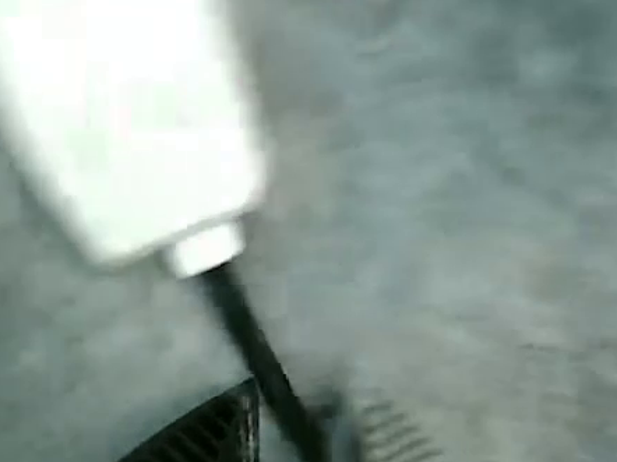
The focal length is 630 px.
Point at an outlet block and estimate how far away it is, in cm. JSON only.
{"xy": [105, 126], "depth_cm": 9.6}
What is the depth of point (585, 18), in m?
0.086
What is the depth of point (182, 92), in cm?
9.4
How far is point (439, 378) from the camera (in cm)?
10.8
